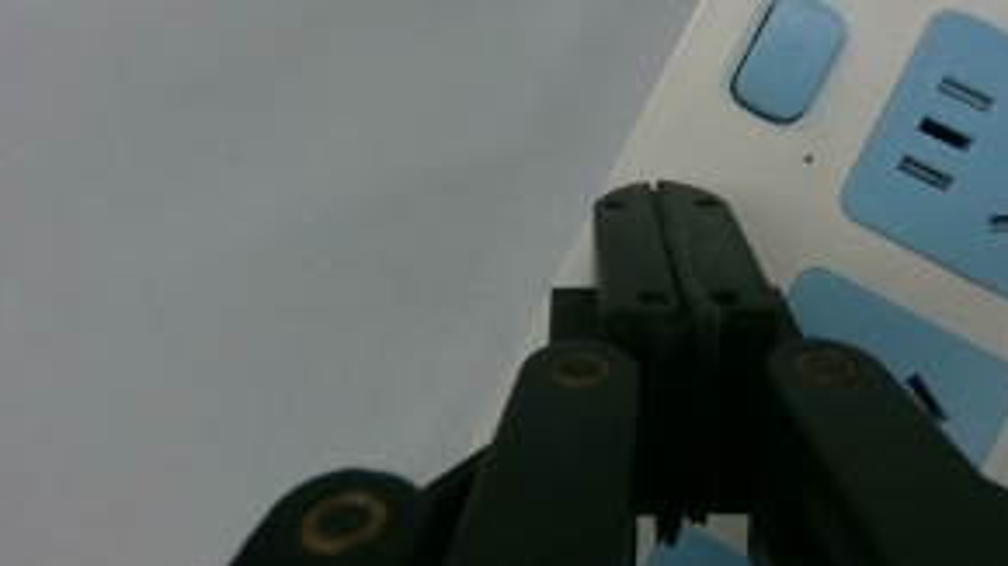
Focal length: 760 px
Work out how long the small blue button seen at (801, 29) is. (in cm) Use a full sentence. Physically, the small blue button seen at (801, 29) is about 1.9 centimeters in length.
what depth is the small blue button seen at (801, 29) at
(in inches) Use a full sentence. From the viewpoint of this photo, the small blue button seen at (801, 29) is 4.3 inches away.
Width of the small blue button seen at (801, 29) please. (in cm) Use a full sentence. The small blue button seen at (801, 29) is roughly 1.1 centimeters across.
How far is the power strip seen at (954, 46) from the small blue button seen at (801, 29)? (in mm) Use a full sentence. The Euclidean distance from the power strip seen at (954, 46) to the small blue button seen at (801, 29) measures 22 millimeters.
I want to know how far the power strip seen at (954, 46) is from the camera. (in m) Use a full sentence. The camera is separated from the power strip seen at (954, 46) by 0.108 meters.
